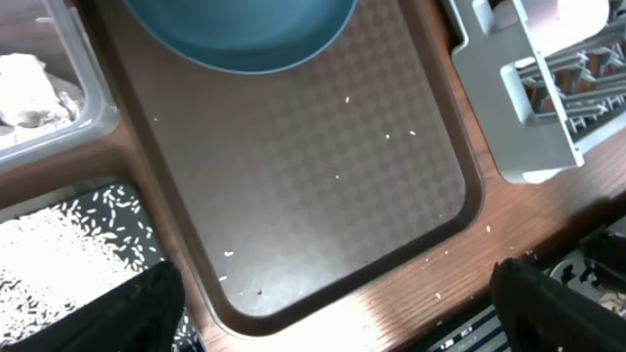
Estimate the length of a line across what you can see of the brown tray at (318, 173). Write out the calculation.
True size ≈ 29.8 cm
Edge pixels: (147, 149), (430, 35)
Apparent size = sqrt((430 - 147)^2 + (149 - 35)^2) = 305 px
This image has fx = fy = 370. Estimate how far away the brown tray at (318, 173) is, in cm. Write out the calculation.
Distance from the camera = focal length * true size / apparent size = 370 * 29.8 / 305 = 36.2 cm
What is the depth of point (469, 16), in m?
0.359
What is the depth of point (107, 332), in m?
0.065
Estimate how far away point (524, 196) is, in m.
0.429
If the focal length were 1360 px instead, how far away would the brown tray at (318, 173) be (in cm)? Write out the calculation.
Distance from the camera = focal length * true size / apparent size = 1360 * 29.8 / 305 = 132.9 cm
